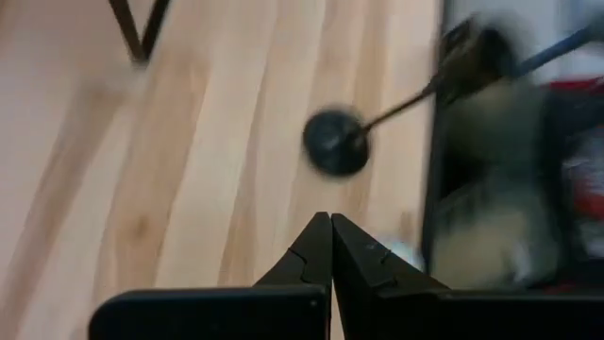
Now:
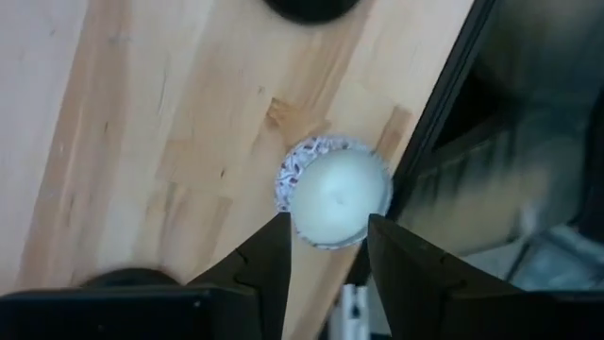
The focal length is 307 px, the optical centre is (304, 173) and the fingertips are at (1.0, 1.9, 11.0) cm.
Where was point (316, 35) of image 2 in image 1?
[347, 185]
